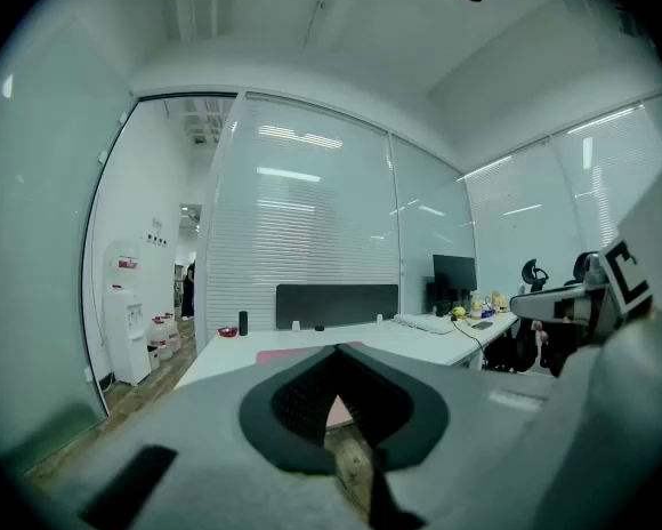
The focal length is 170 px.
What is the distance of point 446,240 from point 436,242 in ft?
0.562

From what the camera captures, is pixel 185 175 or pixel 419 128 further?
pixel 185 175

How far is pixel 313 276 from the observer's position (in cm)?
95.5

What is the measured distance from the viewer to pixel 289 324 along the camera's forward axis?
858 mm

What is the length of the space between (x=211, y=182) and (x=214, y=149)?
2.607m

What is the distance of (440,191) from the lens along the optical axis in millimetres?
1421

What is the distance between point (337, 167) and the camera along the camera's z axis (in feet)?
3.426

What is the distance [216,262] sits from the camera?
77.5 centimetres

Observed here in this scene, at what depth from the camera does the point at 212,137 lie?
6.877 ft

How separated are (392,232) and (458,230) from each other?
3.011ft

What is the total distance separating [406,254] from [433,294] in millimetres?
442

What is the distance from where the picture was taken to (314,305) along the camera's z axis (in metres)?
0.912

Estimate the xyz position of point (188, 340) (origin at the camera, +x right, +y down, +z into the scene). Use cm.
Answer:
(-214.4, 115.8, 204.1)

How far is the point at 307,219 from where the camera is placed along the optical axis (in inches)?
37.72

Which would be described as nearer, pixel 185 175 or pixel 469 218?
pixel 469 218

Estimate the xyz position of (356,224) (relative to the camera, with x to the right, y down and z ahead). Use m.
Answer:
(0.163, -0.258, 1.071)

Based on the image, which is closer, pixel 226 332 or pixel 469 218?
pixel 226 332
